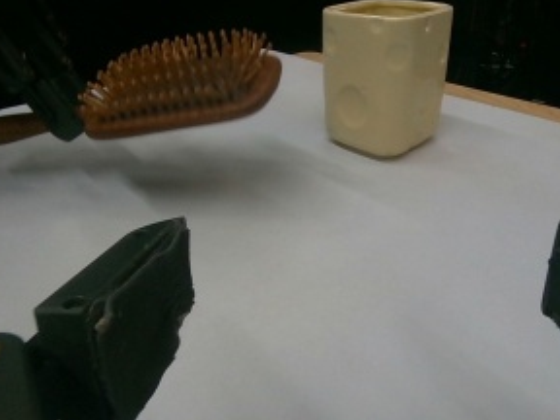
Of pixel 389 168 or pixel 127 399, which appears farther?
pixel 389 168

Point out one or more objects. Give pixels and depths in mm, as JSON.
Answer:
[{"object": "cream cup", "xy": [385, 72], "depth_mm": 299}, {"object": "hairbrush", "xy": [175, 80], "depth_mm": 272}]

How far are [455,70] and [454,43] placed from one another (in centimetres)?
10.0

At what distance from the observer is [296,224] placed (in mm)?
280

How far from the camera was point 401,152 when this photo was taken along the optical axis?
338 mm

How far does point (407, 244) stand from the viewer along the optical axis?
0.823ft

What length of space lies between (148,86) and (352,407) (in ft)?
0.73

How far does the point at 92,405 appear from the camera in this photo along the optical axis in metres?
0.07

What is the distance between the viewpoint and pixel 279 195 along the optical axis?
0.31 m

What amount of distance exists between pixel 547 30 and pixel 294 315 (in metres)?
1.91

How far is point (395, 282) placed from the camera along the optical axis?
0.23 m

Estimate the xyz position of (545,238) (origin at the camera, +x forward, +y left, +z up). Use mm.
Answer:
(242, -163, -17)

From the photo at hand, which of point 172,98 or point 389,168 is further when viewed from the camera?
point 389,168

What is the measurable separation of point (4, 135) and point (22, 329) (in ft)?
0.57

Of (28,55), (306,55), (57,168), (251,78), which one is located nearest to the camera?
(251,78)

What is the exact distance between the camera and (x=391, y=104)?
31.0cm

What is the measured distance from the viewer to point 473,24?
57.43 inches

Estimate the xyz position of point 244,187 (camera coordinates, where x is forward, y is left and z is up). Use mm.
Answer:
(325, 26, 17)
